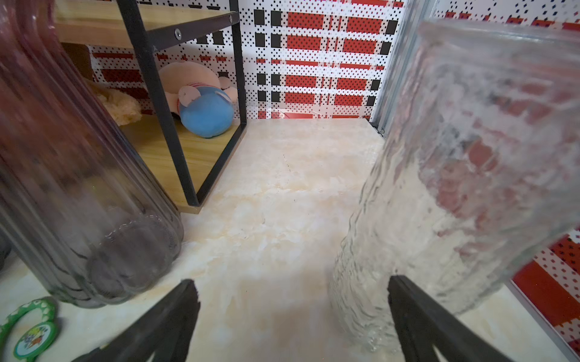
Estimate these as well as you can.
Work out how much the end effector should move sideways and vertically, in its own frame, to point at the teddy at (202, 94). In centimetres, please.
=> Left: 13.9 centimeters, up: 5.6 centimeters.
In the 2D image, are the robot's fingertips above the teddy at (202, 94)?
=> No.
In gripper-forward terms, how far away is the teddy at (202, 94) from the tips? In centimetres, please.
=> Approximately 26.6 centimeters.
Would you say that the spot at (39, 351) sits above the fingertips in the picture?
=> No.
